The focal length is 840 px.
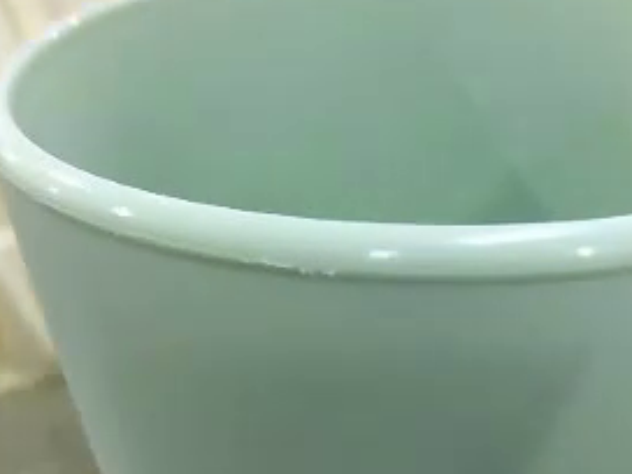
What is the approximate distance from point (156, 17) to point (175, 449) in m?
0.053

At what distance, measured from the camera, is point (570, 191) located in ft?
0.359

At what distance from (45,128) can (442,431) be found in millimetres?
49

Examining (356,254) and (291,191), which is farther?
(291,191)

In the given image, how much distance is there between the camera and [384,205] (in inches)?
4.65

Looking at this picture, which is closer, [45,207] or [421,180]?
[45,207]

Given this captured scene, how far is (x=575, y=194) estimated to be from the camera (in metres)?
0.109

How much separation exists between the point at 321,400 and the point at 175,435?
0.014m

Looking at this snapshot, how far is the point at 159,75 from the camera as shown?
0.097 m

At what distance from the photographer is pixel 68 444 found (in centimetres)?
68.1

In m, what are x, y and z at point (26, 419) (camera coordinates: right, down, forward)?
(-0.235, 0.144, 0.648)

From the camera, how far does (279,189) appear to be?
0.370 feet

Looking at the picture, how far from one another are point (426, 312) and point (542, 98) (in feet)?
0.214

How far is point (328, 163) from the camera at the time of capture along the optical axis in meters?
0.114

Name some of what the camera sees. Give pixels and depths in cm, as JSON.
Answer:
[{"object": "cup", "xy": [412, 442], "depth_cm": 5.6}]

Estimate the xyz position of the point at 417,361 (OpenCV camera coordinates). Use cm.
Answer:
(0.6, 0.8, 5.2)

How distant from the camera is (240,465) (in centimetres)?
6.1
